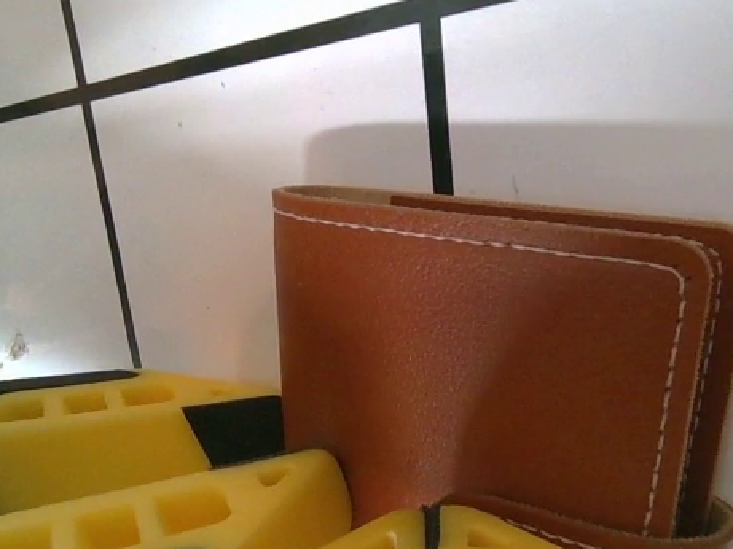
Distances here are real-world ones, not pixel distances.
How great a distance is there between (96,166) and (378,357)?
4.07 inches

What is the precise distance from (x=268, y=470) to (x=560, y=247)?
6.2 cm

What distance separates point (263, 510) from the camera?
0.095m

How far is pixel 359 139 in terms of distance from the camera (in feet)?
0.381

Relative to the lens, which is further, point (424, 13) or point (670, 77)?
point (424, 13)

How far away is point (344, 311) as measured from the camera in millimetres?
105

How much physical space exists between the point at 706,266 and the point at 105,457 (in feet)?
0.361

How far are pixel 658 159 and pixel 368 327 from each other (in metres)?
0.050

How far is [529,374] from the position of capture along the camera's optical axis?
85mm

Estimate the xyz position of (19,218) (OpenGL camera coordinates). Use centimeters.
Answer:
(-10.2, 1.6, -19.5)

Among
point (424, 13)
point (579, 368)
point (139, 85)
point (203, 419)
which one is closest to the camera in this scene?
point (579, 368)

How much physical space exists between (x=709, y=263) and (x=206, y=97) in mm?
105

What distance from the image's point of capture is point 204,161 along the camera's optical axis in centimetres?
14.2

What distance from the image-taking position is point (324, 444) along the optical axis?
117 mm

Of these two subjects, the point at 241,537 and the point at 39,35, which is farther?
the point at 39,35

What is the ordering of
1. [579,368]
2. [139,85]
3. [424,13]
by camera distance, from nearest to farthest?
[579,368] → [424,13] → [139,85]

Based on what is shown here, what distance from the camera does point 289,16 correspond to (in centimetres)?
12.0

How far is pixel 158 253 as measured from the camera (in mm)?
158

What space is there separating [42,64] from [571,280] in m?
0.153

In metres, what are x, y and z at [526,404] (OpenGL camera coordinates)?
(0.023, -0.018, -0.086)

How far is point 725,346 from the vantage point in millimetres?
82

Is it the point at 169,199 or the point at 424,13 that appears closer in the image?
the point at 424,13

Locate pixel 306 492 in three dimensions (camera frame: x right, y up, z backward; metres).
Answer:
(-0.010, -0.036, -0.103)
